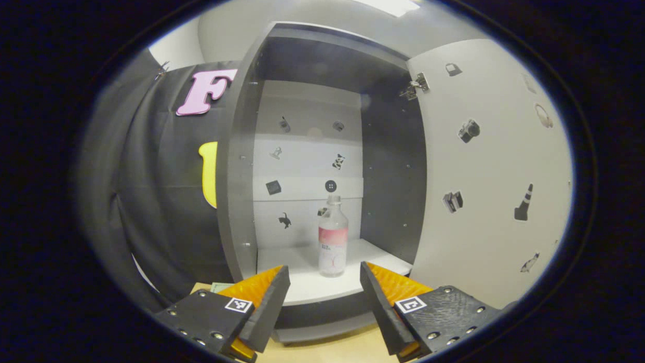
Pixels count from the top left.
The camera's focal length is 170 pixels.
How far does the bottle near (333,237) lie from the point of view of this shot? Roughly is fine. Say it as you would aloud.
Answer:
Three hundred ten millimetres.
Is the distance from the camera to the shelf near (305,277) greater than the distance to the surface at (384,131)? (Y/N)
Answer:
N.
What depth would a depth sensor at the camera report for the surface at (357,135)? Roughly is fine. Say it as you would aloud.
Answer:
Five hundred ninety-two millimetres.
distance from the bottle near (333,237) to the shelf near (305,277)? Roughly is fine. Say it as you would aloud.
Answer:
One hundred forty-two millimetres.
